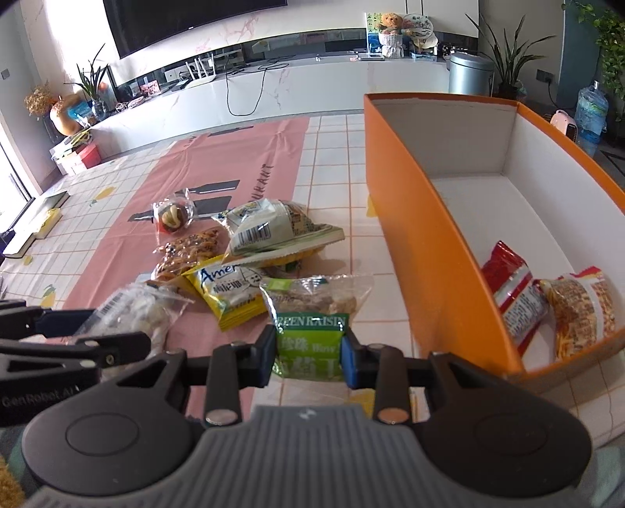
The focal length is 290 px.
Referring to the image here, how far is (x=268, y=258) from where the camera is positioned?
0.755 feet

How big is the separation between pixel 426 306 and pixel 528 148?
282mm

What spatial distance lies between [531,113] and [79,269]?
0.653 m

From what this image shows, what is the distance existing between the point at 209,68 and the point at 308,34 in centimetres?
68.5

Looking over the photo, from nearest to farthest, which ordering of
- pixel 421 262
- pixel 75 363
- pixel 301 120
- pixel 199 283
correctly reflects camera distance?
1. pixel 75 363
2. pixel 421 262
3. pixel 199 283
4. pixel 301 120

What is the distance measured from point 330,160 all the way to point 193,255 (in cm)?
24.2

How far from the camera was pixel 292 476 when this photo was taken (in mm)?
39

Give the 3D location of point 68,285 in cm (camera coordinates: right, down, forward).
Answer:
(-34.9, 3.3, 31.7)

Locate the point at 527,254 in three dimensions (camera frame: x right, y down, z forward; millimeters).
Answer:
(239, -9, 254)

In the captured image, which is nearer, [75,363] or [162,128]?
[75,363]

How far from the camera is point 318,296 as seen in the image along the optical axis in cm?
14.6

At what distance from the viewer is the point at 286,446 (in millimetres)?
48

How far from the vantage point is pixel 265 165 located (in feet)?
1.387

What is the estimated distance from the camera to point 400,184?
0.209 meters

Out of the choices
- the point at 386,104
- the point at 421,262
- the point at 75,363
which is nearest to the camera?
the point at 75,363

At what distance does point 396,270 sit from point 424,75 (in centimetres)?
166.1

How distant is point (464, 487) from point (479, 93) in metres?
1.743

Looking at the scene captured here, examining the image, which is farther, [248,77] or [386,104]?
[248,77]

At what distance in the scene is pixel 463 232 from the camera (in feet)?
0.942

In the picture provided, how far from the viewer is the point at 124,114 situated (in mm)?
1561

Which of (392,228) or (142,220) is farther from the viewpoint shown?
(142,220)

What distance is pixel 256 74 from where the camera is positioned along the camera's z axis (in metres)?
1.428

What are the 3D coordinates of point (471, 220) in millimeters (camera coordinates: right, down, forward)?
(186, -49, 297)
